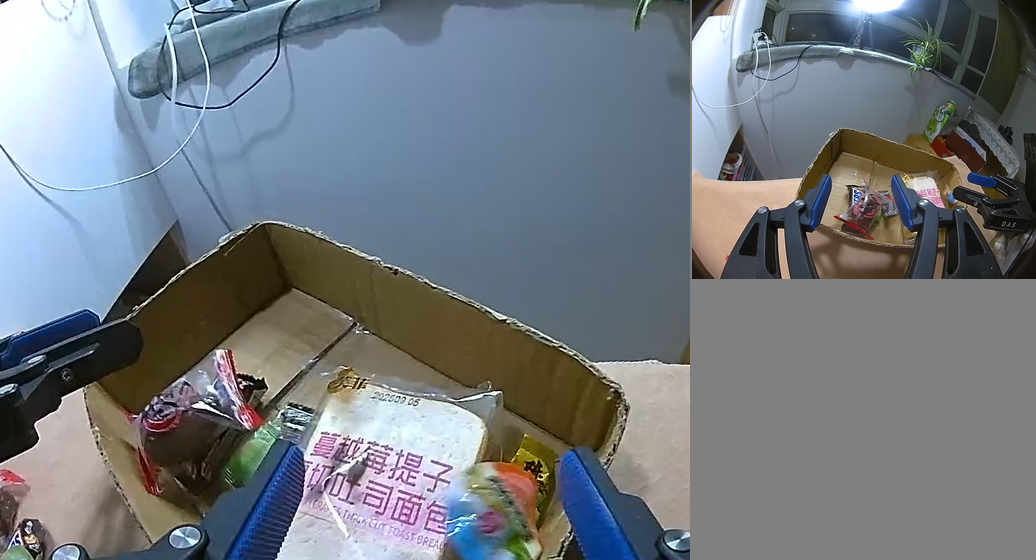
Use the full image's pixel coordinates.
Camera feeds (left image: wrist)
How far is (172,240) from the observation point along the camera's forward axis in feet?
2.74

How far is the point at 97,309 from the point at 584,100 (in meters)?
0.76

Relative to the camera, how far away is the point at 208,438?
217mm

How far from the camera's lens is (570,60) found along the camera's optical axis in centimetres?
43.4

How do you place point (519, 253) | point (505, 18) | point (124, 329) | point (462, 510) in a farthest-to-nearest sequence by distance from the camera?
point (519, 253)
point (505, 18)
point (124, 329)
point (462, 510)

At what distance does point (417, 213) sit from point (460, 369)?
1.493ft

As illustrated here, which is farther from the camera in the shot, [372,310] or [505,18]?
[505,18]

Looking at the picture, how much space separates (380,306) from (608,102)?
1.429 feet

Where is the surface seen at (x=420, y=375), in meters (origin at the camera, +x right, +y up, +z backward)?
(0.044, -0.056, -0.248)

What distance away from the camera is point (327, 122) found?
1.963 ft

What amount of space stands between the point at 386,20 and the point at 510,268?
16.58 inches

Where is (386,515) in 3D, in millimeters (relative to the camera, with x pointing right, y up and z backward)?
(13, -92, -155)

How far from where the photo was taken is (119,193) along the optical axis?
2.205 ft

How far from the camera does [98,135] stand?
24.09 inches

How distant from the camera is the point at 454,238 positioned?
0.66m

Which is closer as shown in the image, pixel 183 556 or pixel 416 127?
pixel 183 556

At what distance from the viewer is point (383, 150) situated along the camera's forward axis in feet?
1.98

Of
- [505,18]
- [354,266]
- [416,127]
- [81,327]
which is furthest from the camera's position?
[416,127]

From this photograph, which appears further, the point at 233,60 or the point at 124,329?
the point at 233,60

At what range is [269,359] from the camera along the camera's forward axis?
28.4 cm

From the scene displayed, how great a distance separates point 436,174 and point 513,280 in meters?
0.22

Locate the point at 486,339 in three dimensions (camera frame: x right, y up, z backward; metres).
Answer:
(0.066, -0.028, -0.199)

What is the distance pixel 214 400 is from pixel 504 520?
0.491 feet
